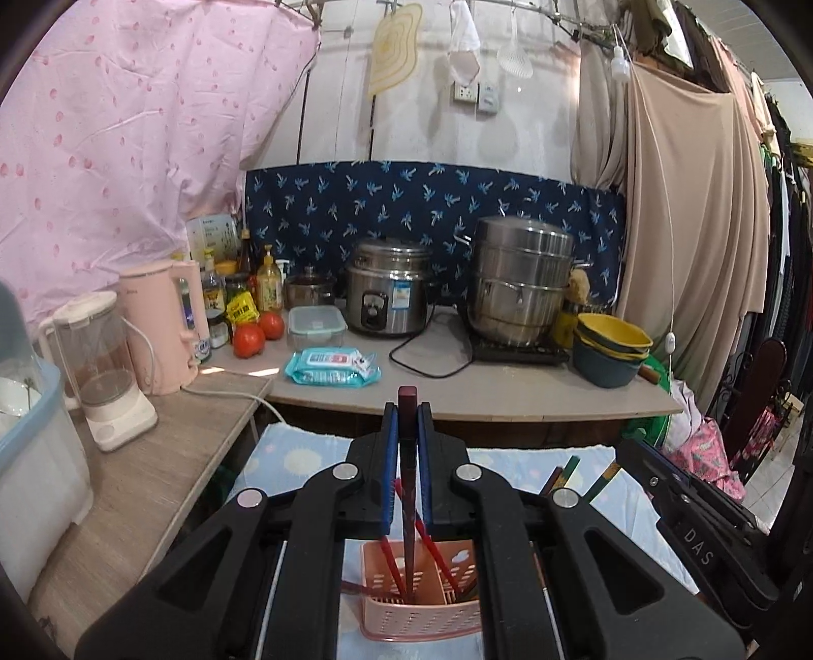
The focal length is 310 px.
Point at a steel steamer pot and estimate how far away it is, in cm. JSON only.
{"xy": [518, 284], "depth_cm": 72.3}
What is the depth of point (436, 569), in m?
0.212
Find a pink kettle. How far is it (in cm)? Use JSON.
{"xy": [162, 325], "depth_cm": 44.5}
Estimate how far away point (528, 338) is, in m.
0.787
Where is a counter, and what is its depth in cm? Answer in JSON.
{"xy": [457, 391], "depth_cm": 66.3}
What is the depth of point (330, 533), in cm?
5.3
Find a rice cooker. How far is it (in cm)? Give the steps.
Location: (388, 286)
Edges: (383, 336), (390, 242)
Apparent size = sqrt((390 - 383)**2 + (336 - 242)**2) = 94 px
True size ~ 25.4 cm
Depth = focal length * true size / apparent size = 310 * 25.4 / 94 = 83.8 cm
